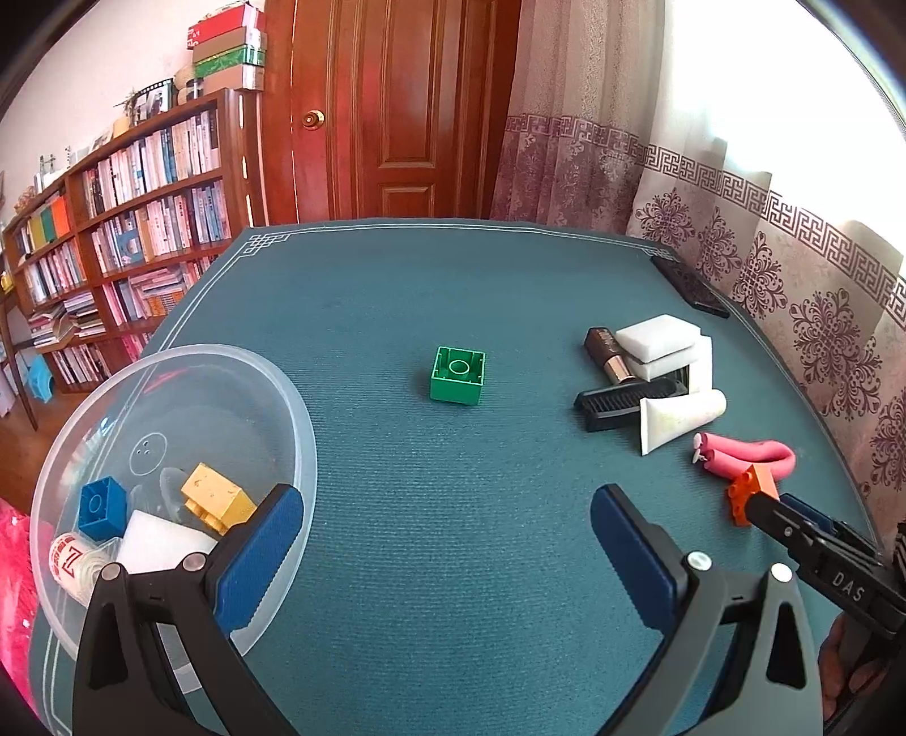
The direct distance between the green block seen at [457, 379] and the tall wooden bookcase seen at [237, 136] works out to 1073 millimeters.
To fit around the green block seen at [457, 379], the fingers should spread 34 millimeters.
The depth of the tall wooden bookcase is 686 millimeters.
